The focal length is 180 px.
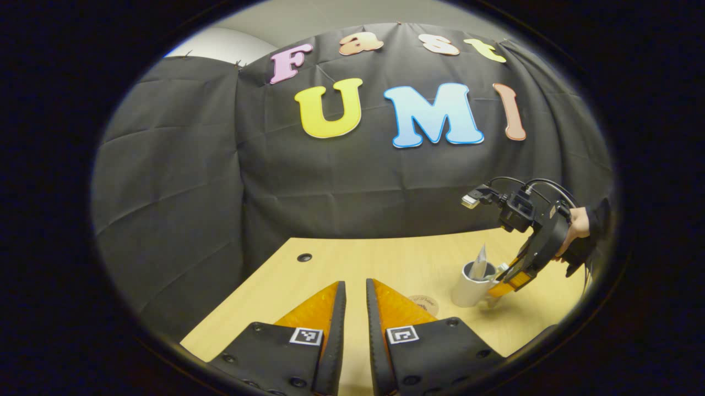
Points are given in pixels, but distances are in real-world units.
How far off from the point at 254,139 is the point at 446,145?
942 mm

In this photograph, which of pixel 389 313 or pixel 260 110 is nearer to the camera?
pixel 389 313

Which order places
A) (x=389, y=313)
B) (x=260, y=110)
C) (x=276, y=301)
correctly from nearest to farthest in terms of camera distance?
(x=389, y=313) → (x=276, y=301) → (x=260, y=110)

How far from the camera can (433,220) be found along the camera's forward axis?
719 mm

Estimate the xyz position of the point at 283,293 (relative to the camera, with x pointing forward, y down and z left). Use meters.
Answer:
(0.445, 0.311, 0.211)

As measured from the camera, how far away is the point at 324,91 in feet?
2.180

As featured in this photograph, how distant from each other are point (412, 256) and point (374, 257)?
0.465ft

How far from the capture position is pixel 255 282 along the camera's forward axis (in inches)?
19.46

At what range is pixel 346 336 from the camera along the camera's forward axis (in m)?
0.277

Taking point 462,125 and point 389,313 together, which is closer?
point 389,313

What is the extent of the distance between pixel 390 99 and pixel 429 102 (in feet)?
0.572

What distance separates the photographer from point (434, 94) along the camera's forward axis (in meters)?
0.564

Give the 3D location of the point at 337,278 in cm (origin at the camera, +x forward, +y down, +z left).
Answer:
(51.0, 26.8, 4.6)

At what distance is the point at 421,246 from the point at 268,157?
2.798ft

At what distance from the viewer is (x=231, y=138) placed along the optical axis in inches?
31.45

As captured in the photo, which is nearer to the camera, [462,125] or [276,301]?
[276,301]

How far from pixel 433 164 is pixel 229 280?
1270 millimetres

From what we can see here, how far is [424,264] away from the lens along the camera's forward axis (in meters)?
0.514

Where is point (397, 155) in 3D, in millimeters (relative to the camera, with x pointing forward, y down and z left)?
(690, -227, -186)

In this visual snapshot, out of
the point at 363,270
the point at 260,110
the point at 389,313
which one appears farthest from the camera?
the point at 260,110

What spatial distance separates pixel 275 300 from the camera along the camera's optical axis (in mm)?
409

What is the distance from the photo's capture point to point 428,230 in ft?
2.411

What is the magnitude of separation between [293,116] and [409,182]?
2.136 ft
